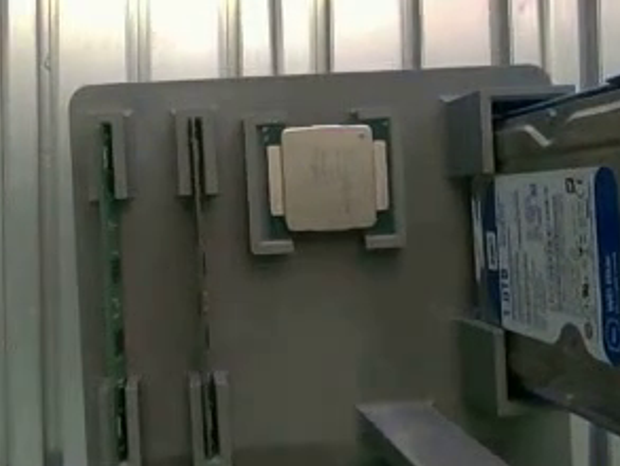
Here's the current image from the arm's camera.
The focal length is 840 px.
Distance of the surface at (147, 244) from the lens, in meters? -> 0.347
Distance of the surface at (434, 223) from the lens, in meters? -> 0.368
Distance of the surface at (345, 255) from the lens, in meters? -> 0.361
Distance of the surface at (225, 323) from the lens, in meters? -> 0.353
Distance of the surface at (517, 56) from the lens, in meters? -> 0.381
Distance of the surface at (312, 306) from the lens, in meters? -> 0.360
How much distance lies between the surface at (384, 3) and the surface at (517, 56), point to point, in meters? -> 0.063
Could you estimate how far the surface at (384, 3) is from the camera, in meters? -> 0.370
